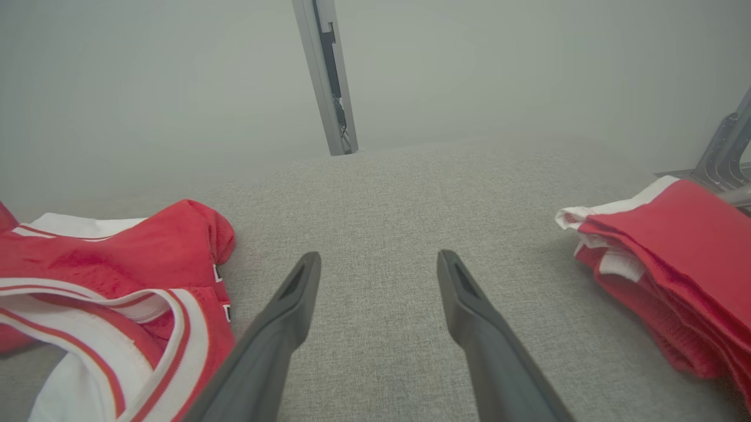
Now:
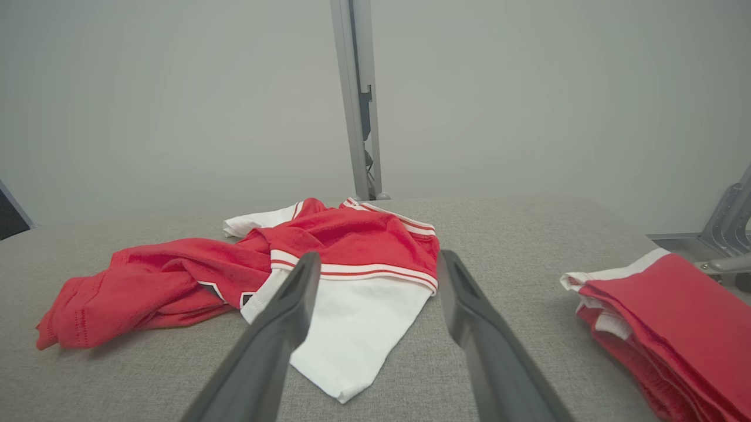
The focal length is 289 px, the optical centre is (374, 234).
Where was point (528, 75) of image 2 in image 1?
[510, 0]
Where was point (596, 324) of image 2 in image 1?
[600, 267]
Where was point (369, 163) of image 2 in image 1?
[343, 122]
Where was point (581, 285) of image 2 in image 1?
[580, 221]
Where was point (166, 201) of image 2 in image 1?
[125, 179]
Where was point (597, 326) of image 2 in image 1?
[601, 268]
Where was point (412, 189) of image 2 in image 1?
[391, 143]
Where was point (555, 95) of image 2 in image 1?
[541, 23]
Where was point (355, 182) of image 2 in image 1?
[328, 141]
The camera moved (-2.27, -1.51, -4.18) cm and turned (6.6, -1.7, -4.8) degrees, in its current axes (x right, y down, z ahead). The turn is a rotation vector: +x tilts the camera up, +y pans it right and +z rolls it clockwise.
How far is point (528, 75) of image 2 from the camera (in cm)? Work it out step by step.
Same point in image 1: (510, 0)
Lens distortion: too large to triangulate
Estimated depth ≈ 60.1 cm
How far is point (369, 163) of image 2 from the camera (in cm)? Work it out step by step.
Same point in image 1: (343, 122)
Lens distortion: small
Without the rotation = (343, 122) rotated by (-6.6, 1.7, 4.8) degrees = (360, 157)
Disparity in x = 360 − 369 = -9 px, too small to triangulate
Estimated depth ≈ 73.8 cm
